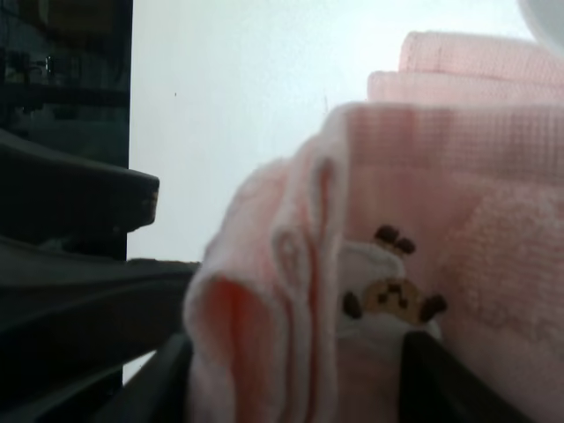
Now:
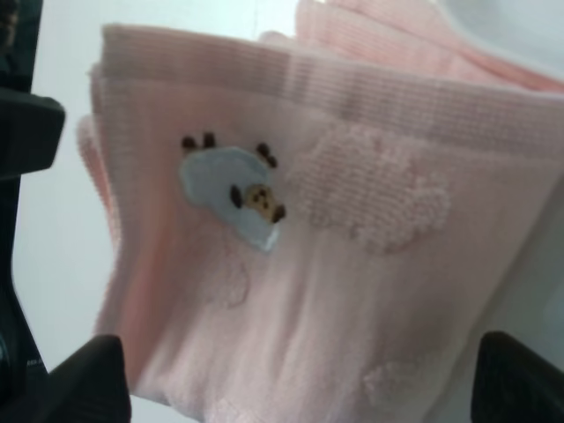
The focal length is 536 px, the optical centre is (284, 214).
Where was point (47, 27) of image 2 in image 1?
[139, 155]
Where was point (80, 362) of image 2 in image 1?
on the gripper
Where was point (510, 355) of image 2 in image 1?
on the gripper
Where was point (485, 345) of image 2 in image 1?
on the gripper
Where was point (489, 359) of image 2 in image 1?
on the gripper
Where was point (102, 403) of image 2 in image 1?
on the gripper
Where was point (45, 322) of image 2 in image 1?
out of view
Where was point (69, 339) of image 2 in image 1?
out of view
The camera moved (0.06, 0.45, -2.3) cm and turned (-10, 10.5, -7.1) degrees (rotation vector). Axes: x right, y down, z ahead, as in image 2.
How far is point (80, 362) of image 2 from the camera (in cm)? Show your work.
Match in image 1: it moves with the camera, so can't triangulate
Estimated depth ≈ 10.1 cm
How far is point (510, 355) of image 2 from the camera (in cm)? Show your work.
Match in image 1: it moves with the camera, so can't triangulate
Estimated depth ≈ 10.3 cm
